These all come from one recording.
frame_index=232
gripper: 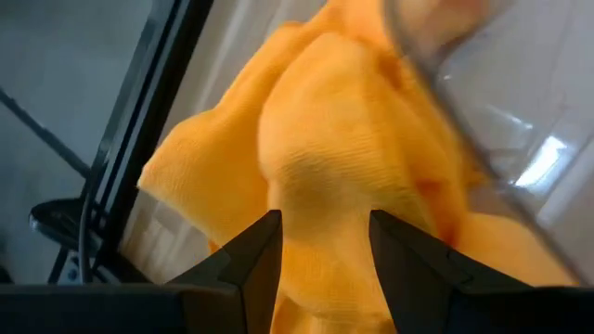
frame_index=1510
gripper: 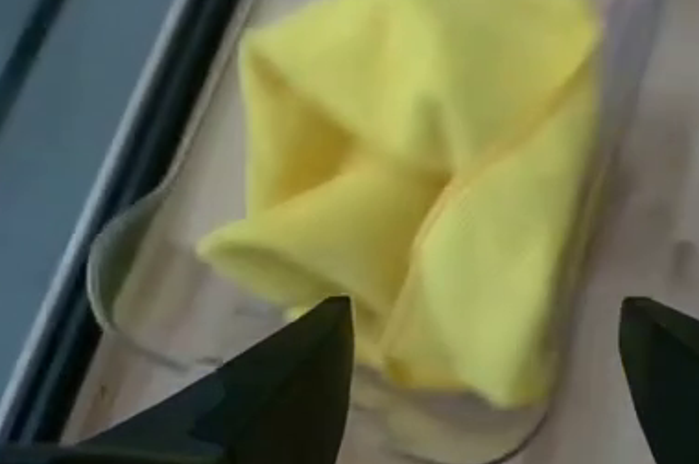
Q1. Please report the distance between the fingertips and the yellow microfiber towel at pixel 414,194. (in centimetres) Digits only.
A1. 12.8

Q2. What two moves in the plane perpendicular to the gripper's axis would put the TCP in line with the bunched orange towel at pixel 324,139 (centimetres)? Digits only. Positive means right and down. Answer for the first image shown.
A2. -0.1, -2.7

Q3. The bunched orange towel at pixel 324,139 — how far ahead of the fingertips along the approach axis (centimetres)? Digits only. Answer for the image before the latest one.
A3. 1.5

